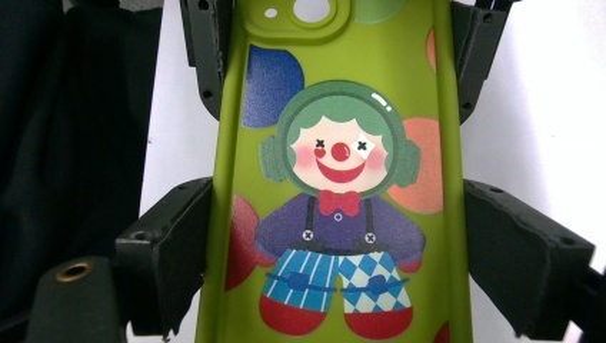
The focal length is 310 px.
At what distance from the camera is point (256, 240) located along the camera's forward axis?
0.08 meters

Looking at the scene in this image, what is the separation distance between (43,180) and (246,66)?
0.21 m

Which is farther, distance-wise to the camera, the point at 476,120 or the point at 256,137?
the point at 476,120

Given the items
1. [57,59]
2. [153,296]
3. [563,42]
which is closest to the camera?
[153,296]

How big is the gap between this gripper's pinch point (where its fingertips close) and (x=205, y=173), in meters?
0.11

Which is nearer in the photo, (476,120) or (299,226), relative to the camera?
(299,226)

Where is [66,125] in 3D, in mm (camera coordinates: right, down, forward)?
(-180, -35, 235)

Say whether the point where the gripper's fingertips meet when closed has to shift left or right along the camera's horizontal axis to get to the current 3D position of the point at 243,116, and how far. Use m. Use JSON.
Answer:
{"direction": "left", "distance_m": 0.026}

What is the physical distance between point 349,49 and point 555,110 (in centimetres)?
18.8

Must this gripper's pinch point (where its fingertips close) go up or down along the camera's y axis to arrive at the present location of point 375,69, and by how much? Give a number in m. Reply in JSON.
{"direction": "up", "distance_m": 0.036}

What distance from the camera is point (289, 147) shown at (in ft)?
0.28

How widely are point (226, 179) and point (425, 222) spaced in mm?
54

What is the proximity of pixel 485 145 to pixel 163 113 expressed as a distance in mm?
209

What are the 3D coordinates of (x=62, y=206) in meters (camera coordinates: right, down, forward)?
(-0.175, 0.026, 0.224)

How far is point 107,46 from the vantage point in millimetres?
277

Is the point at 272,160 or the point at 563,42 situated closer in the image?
the point at 272,160

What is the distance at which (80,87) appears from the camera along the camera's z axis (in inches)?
10.25

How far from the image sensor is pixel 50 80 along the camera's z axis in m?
0.23

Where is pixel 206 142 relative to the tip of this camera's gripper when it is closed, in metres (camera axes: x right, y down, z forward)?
(-0.070, -0.025, 0.086)

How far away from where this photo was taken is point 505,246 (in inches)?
2.61

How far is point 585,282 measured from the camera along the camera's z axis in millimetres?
55

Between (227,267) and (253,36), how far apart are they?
0.07 metres

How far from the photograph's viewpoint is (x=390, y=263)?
0.257 ft

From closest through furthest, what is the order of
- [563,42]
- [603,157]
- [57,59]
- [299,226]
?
[299,226] → [603,157] → [563,42] → [57,59]

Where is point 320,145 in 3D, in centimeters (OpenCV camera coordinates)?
(0.5, -0.7, 8.6)

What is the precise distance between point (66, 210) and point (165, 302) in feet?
0.73

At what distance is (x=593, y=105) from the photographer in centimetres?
20.3
